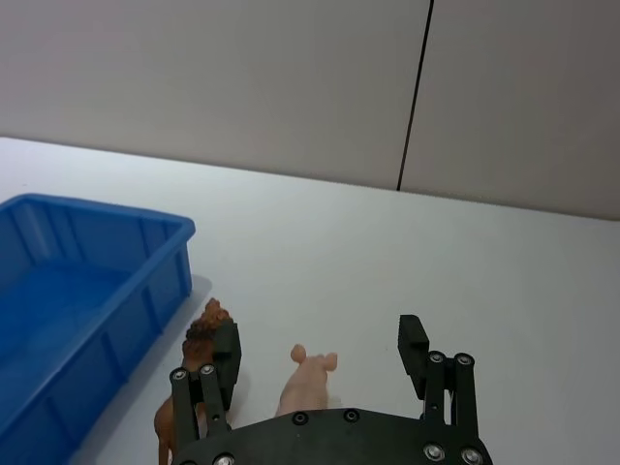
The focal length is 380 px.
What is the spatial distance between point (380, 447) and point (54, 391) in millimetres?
182

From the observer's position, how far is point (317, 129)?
53.0 cm

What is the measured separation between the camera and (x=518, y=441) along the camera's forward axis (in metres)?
0.250

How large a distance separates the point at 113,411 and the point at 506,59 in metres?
0.509

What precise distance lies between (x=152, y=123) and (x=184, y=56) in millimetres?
119

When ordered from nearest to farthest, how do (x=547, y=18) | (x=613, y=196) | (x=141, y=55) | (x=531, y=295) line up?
(x=531, y=295), (x=547, y=18), (x=613, y=196), (x=141, y=55)

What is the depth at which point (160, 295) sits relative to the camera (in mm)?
299

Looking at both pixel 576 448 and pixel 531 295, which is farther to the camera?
pixel 531 295

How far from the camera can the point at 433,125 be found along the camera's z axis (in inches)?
19.30

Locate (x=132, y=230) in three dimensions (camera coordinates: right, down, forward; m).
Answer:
(-0.158, -0.003, 0.340)

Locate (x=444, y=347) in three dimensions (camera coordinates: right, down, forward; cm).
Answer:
(11.2, 9.4, 31.3)

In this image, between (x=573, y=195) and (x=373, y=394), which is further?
(x=573, y=195)

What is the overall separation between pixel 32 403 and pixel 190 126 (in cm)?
45.3

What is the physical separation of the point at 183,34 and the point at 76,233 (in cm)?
30.0

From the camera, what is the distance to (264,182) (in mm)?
539

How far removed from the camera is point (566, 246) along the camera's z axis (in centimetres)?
43.1

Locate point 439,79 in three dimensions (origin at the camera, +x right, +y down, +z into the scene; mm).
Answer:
(159, -186, 460)

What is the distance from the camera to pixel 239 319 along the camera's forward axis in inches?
13.13

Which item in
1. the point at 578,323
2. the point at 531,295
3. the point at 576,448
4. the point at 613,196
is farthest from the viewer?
the point at 613,196

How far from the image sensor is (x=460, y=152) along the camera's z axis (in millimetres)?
502

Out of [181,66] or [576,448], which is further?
[181,66]

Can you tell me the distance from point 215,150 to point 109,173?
0.154 meters

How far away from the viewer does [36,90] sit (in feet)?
1.905
